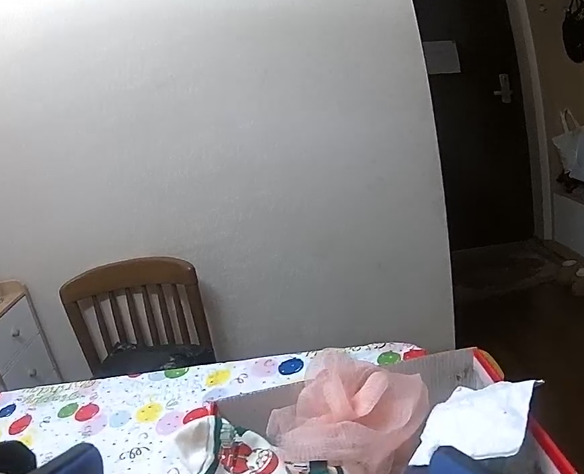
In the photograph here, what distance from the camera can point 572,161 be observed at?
2701mm

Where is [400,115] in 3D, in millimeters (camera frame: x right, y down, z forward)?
(302, -349, 1363)

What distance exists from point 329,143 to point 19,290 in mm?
1030

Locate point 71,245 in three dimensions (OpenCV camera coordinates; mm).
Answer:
(-658, 6, 1410)

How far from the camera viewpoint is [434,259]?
147.2 cm

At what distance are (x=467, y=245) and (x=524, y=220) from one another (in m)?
0.451

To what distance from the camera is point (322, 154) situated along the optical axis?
4.537 feet

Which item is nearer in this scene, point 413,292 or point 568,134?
point 413,292

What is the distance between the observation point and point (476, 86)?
288.7 cm

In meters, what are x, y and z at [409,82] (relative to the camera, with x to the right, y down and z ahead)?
(0.326, -0.442, 1.339)

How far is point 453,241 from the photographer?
3.073 meters

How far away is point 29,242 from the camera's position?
4.586ft

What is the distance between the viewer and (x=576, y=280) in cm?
233.4

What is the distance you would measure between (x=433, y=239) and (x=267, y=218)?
1.619 ft

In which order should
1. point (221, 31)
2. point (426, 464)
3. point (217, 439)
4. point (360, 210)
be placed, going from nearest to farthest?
point (426, 464) < point (217, 439) < point (221, 31) < point (360, 210)

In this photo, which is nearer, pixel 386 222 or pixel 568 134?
pixel 386 222

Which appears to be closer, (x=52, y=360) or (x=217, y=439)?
(x=217, y=439)

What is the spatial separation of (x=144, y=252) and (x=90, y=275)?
176 millimetres

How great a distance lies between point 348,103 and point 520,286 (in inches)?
68.16

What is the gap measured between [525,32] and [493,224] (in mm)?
1272

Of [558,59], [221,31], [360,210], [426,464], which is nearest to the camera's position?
[426,464]

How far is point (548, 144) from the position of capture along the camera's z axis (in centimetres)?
282.1

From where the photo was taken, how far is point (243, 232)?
142.8cm
